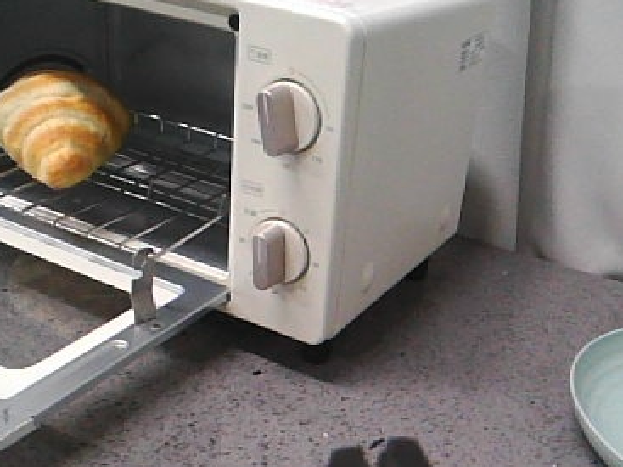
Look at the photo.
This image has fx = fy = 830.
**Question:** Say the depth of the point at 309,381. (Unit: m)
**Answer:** 0.480 meters

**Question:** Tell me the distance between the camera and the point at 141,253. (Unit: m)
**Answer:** 0.464 meters

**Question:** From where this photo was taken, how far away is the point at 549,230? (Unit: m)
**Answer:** 0.689 meters

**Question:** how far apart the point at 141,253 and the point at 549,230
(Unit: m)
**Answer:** 0.369 meters

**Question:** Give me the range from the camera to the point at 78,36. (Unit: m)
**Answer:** 0.683 meters

